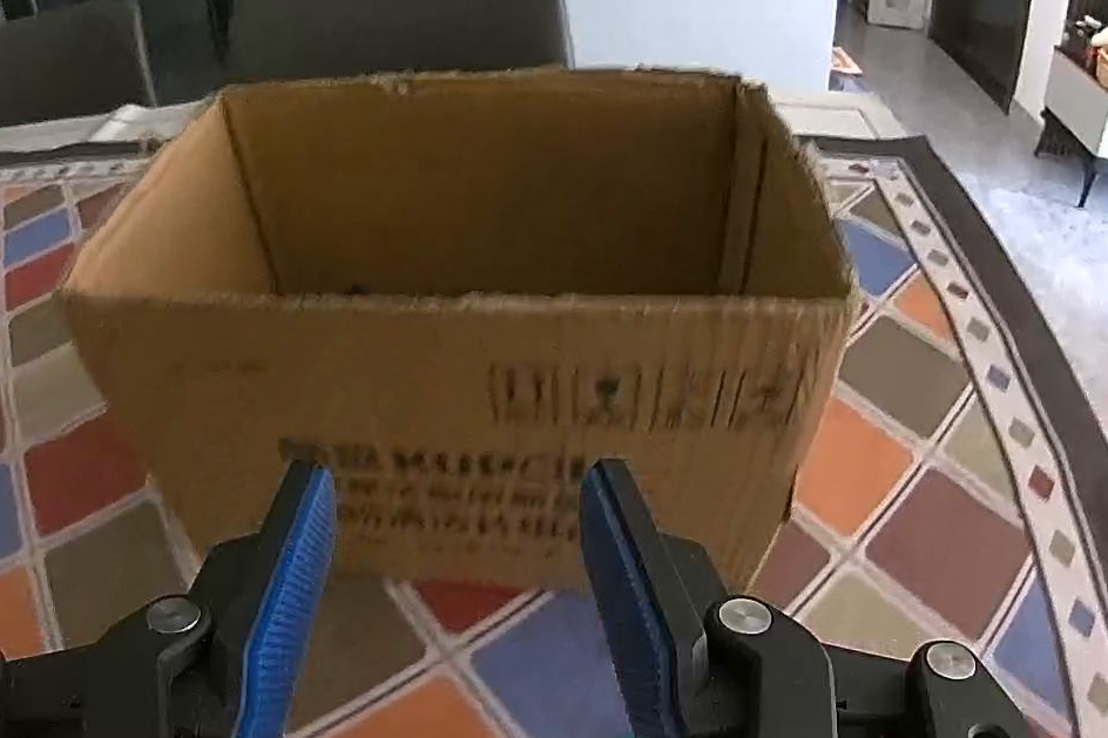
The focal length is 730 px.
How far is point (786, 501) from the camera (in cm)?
20.2
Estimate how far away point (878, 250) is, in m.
0.409
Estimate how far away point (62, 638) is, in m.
0.255
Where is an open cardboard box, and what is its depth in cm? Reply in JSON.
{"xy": [482, 345], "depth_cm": 17.7}
